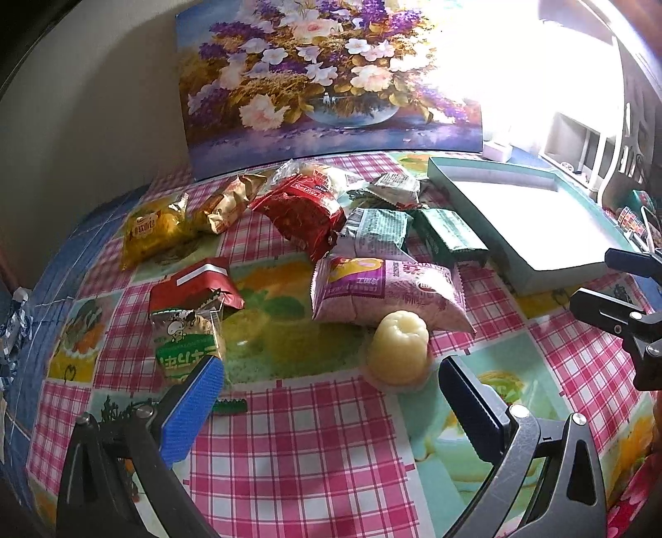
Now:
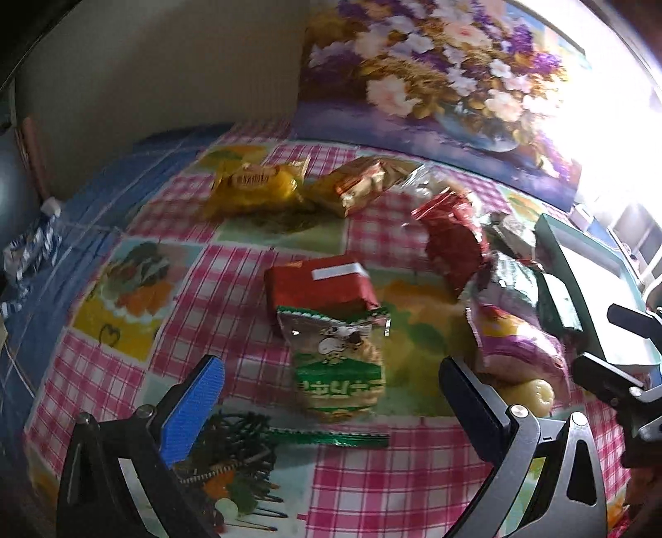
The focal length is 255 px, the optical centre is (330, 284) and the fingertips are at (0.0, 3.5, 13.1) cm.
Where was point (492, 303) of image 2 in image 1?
[342, 255]
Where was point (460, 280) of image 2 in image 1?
[313, 247]
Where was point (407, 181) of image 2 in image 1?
[267, 183]
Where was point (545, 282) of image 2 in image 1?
[424, 218]
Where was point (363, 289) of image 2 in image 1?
[211, 281]
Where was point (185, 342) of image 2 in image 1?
[112, 360]
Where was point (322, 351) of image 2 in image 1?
[170, 332]
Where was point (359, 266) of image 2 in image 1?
[211, 265]
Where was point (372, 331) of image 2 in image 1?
[221, 313]
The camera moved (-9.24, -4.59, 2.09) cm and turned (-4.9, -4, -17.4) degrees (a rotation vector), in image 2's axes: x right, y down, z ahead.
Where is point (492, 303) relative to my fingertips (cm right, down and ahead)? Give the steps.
Match in image 1: (342, 255)
Lens distortion: too large to triangulate
Estimated depth ≈ 16.9 cm
Right of the camera ≈ 12.7 cm
Down from the camera ≈ 1.5 cm
From the fingertips = (right, down, depth) − fingertips = (12.7, 1.5, 16.9) − (0.0, 3.5, 13.1) = (12.7, -2.0, 3.8) cm
Would closing now pinch that exact spot? no
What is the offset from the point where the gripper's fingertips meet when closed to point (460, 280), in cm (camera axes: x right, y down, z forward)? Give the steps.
Match in image 1: (313, 247)
Lens distortion: too large to triangulate
Estimated depth ≈ 18.9 cm
Right of the camera ≈ 10.7 cm
Down from the camera ≈ -0.3 cm
From the fingertips = (right, down, depth) − fingertips = (10.7, -0.3, 18.9) − (0.0, 3.5, 13.1) = (10.7, -3.8, 5.8) cm
Would closing now pinch that exact spot? no
